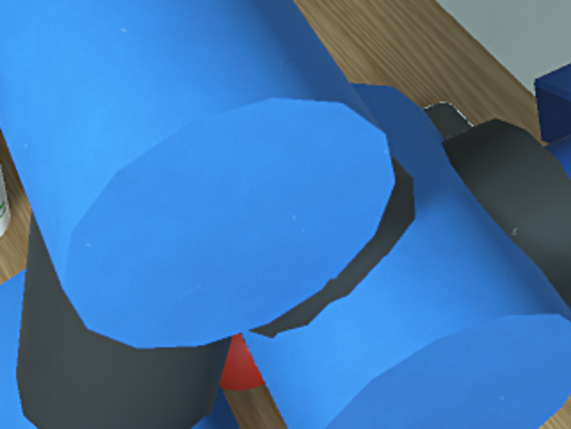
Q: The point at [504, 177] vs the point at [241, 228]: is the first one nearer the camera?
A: No
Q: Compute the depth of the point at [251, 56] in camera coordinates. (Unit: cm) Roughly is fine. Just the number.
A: 35
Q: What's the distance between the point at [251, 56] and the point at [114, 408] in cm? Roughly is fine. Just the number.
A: 17
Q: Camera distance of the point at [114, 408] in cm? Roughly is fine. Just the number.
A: 46
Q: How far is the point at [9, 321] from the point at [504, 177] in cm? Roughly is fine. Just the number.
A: 21
